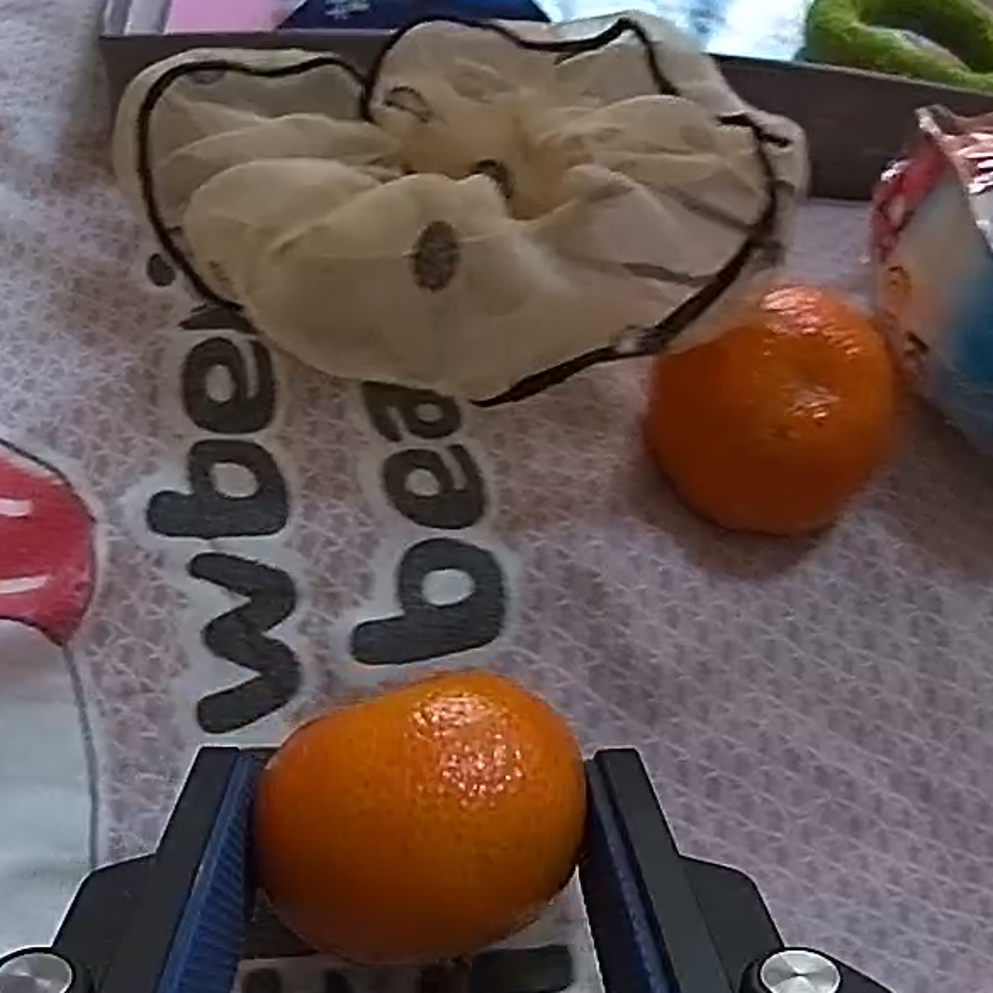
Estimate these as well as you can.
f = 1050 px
Suppose the right arm holds the mandarin near x=421, y=819 and the left arm holds the cream scrunchie, each across its width. Which arm has its fingers farther apart, left arm or right arm? Left arm.
To photograph it on a seamless paper sweep, which of the cream scrunchie or the mandarin near x=421, y=819 would need the shorter sheet? The mandarin.
